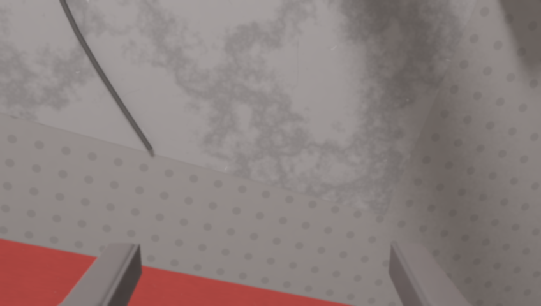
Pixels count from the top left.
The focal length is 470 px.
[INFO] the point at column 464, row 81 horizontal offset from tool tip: 19 cm right
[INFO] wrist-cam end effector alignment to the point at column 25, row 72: 22 cm left, 1 cm up
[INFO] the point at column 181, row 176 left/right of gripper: left
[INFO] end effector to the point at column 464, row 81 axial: 33 cm
